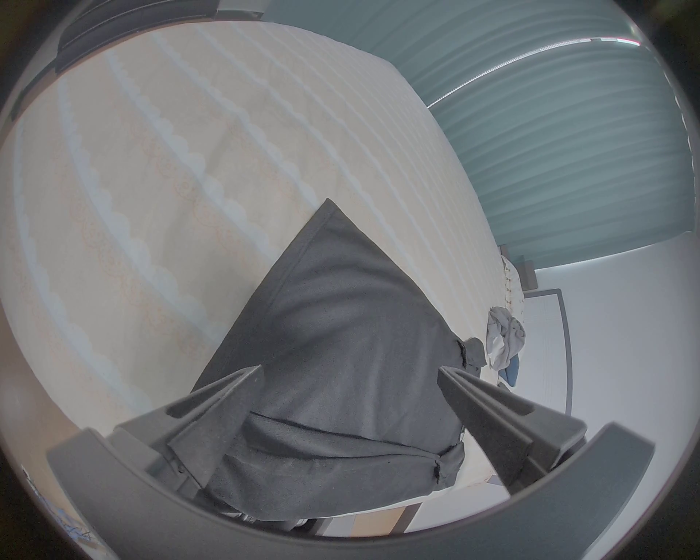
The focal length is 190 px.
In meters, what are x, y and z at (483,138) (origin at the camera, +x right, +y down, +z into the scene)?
(0.917, -0.963, 0.911)

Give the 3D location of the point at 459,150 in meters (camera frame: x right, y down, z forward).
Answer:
(0.784, -0.925, 1.054)

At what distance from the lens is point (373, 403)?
193mm

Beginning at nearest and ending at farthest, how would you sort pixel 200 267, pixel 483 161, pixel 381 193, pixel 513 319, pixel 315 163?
pixel 200 267 → pixel 315 163 → pixel 381 193 → pixel 513 319 → pixel 483 161

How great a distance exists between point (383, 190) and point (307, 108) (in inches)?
6.64

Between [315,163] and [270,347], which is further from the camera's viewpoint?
[315,163]

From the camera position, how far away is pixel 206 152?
0.123 metres

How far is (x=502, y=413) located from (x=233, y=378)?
0.362 feet

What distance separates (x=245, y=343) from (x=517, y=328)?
90.5 centimetres

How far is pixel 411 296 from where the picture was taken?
0.867ft

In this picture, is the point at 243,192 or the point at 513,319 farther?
the point at 513,319

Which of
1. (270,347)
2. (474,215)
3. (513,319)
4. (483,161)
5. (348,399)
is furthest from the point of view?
(483,161)

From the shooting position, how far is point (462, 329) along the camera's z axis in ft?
1.347

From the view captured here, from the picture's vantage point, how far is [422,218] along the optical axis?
13.74 inches

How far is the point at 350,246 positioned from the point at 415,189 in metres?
0.255

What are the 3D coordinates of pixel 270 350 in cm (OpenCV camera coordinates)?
(-6.2, 5.6, 14.0)

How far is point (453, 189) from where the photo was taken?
1.884ft

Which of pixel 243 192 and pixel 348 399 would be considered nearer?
pixel 243 192

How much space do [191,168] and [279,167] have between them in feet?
0.278

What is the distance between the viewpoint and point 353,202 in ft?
0.756

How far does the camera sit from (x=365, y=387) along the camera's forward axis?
191 mm

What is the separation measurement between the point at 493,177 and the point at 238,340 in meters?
1.702

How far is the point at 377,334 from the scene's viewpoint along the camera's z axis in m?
0.215
